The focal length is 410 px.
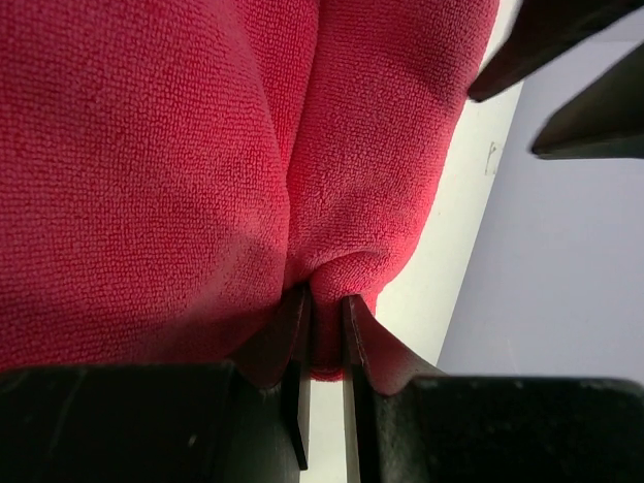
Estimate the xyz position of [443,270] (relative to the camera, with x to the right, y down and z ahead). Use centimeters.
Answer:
(13.8, 3.3, 45.8)

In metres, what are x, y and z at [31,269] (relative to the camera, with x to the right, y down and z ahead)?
(-0.051, 0.005, 0.072)

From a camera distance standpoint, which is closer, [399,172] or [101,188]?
[101,188]

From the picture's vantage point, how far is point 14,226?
0.07 meters

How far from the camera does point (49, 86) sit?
67 millimetres

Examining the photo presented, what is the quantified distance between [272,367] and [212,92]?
5.9cm

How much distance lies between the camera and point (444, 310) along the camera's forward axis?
524 millimetres

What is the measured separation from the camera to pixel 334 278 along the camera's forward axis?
0.423ft

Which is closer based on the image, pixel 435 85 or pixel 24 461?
pixel 24 461

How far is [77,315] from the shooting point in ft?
0.26

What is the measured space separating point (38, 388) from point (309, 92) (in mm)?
107

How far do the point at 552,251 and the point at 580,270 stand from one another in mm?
46

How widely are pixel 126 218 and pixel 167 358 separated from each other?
0.04 meters

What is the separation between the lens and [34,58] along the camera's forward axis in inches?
2.53

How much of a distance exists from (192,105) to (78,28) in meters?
0.02

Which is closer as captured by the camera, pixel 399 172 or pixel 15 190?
pixel 15 190

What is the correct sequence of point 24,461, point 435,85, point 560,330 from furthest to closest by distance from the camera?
point 560,330
point 435,85
point 24,461

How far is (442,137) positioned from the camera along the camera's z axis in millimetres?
125

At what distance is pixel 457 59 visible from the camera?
0.12 m

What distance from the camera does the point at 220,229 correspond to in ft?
0.32

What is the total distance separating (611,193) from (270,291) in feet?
2.12

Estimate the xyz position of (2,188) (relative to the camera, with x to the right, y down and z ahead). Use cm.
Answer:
(-5.2, -0.9, 6.6)

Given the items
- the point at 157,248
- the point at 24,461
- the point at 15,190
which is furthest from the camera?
the point at 157,248
